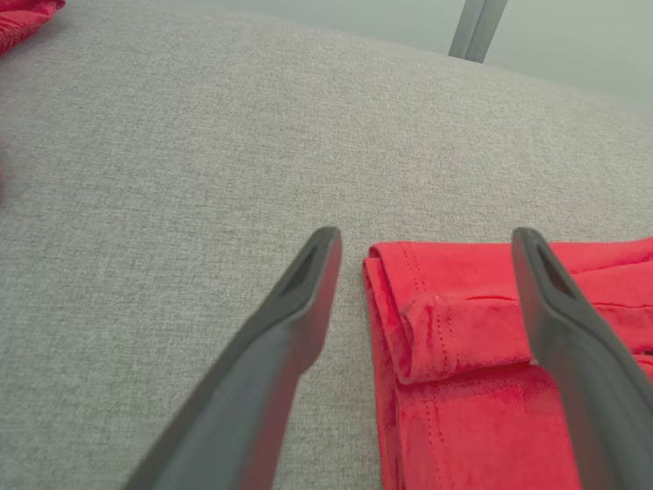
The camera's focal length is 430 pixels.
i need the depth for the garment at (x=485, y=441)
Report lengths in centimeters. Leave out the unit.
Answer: 15.0
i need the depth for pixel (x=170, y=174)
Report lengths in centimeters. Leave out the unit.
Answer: 21.8
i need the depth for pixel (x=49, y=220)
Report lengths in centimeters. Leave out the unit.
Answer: 19.4
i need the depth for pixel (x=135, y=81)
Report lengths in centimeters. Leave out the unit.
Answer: 26.1
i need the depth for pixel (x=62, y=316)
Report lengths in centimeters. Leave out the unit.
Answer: 17.1
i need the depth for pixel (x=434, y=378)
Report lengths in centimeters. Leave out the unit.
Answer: 15.2
